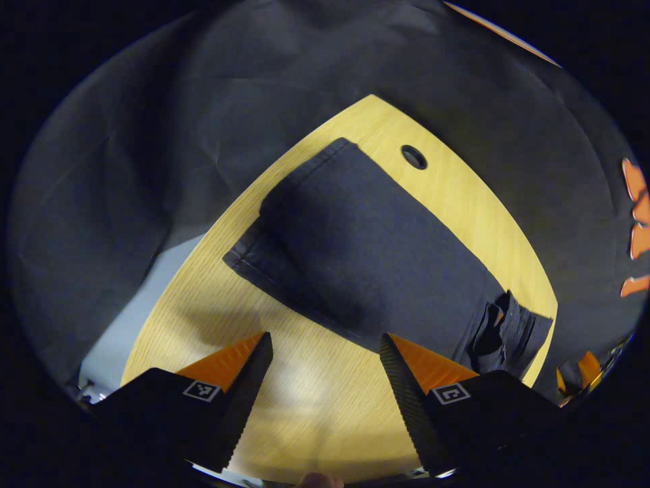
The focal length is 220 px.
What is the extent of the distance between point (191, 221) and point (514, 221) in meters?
1.13

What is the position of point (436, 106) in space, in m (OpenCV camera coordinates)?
(0.226, -0.324, 0.314)

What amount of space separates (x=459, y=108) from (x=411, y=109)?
10.9 centimetres

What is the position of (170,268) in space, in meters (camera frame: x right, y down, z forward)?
(-0.699, 0.123, 0.796)

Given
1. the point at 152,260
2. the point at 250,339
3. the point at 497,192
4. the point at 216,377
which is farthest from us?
the point at 152,260

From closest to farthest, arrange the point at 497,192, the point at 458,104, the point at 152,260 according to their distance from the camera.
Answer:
the point at 458,104, the point at 497,192, the point at 152,260

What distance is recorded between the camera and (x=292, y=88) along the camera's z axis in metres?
0.39

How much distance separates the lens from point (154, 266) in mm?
758

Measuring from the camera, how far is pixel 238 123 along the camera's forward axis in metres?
0.45

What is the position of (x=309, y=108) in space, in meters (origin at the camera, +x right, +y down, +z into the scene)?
(-0.039, -0.378, 0.436)

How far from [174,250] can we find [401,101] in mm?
1046

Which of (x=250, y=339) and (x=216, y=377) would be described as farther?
(x=250, y=339)

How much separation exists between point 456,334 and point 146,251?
0.94 m

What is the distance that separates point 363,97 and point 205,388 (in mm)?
562

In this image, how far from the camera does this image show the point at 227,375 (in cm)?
8.0

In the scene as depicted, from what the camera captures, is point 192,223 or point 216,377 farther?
point 192,223

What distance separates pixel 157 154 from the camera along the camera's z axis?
1.417 feet

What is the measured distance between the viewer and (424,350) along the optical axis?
0.359 feet

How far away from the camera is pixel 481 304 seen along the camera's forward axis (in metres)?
0.28

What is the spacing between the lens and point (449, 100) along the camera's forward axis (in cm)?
28.4

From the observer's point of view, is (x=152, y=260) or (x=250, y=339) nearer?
(x=250, y=339)

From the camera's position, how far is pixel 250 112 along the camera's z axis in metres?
0.42

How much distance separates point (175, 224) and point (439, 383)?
0.95 m
